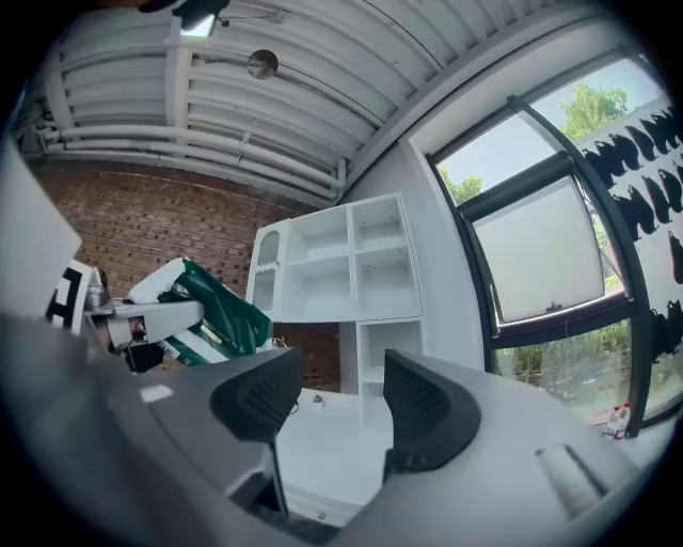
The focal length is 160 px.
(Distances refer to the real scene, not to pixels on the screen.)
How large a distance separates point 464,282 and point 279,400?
2.870 feet

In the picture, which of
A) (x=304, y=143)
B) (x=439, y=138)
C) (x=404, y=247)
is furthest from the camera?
(x=304, y=143)

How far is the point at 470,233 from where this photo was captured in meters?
0.870

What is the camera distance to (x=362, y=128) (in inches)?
49.14

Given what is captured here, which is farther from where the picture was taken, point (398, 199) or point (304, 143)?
point (304, 143)

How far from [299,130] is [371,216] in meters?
1.191

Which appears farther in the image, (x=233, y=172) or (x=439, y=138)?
(x=233, y=172)

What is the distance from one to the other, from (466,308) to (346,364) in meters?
1.111

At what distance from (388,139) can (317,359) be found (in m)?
2.031

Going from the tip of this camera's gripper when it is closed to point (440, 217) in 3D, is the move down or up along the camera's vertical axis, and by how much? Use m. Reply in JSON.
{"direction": "up", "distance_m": 0.355}

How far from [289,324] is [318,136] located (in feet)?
5.814

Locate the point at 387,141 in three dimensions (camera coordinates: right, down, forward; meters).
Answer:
(0.399, -1.150, 1.180)

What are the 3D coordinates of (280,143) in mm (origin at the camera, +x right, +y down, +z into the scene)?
(-642, -1297, 1331)

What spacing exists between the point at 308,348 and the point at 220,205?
1496mm

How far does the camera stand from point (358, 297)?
2.373 feet

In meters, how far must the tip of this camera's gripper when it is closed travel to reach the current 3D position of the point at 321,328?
1.386

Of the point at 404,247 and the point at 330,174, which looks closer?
the point at 404,247

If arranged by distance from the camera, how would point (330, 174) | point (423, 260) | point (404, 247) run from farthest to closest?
point (330, 174)
point (423, 260)
point (404, 247)

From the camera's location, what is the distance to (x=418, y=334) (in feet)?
2.296

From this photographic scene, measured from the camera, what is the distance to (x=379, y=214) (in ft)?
3.088

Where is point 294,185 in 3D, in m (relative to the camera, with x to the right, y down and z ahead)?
(-0.502, -0.874, 1.497)

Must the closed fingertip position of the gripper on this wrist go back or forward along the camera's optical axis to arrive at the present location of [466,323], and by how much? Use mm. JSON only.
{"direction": "forward", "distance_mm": 509}

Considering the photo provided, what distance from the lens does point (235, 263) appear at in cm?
115.4

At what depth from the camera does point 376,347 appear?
0.816 metres

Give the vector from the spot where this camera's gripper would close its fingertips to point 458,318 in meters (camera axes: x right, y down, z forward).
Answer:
(0.554, 0.175, 0.546)

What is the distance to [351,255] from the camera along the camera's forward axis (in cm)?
78.2

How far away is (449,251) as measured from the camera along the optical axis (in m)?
0.742
